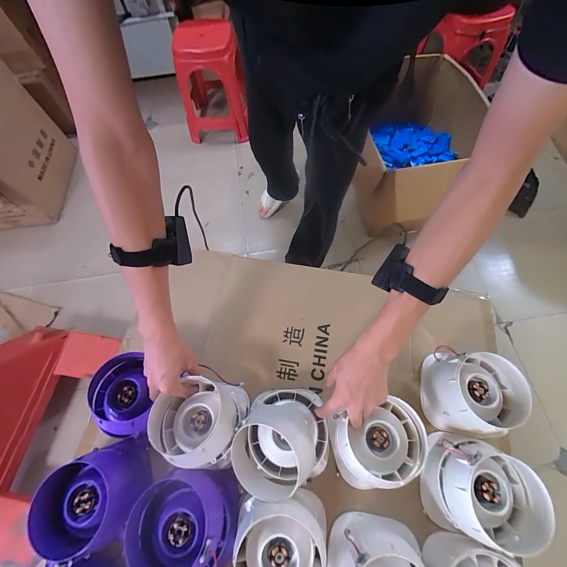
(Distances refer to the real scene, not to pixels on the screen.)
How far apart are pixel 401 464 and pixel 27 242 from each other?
1737mm

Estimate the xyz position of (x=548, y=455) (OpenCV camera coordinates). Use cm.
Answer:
(89.7, 58.1, 96.3)

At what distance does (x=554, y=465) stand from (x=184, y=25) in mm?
2257

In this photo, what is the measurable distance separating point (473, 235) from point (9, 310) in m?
1.62

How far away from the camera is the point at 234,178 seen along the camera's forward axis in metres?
1.51

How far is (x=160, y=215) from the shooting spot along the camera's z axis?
34.9cm

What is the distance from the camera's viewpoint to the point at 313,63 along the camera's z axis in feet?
1.40

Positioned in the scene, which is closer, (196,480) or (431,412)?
(196,480)

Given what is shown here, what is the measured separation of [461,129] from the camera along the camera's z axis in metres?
1.21

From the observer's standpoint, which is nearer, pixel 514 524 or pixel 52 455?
pixel 514 524

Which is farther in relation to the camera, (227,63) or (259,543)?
(227,63)

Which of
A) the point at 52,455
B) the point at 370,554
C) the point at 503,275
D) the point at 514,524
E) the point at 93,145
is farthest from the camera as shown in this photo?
the point at 503,275

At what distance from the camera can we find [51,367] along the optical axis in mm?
994

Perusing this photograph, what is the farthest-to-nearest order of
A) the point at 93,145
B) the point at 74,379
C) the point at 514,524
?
the point at 74,379 > the point at 514,524 > the point at 93,145

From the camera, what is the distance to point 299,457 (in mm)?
404

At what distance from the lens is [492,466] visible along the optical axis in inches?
17.03

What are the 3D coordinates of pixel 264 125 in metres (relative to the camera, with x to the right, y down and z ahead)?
(-0.056, -0.464, 0.836)

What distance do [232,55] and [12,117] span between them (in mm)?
975

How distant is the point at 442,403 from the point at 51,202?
1.75 m

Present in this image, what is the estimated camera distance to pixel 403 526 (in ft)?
1.48

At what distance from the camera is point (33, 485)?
973 mm

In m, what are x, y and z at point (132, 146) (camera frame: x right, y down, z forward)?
(-0.152, -0.138, 0.285)

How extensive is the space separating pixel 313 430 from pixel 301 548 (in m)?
0.14
